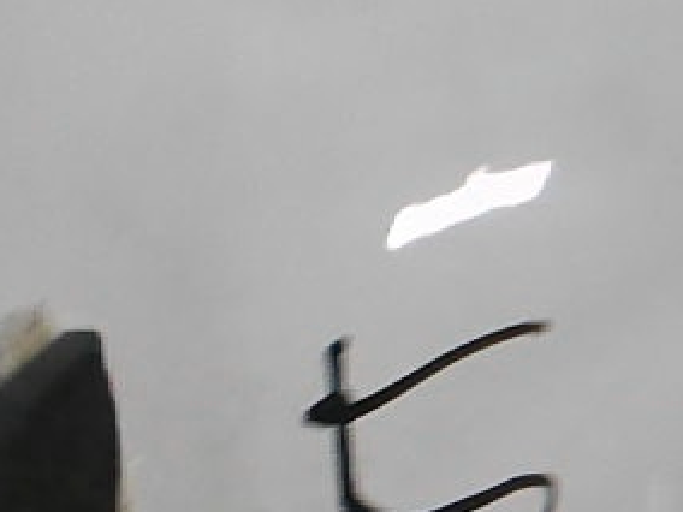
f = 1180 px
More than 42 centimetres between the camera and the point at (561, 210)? No
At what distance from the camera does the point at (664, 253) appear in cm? 32.5 centimetres
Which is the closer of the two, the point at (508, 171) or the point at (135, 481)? The point at (135, 481)
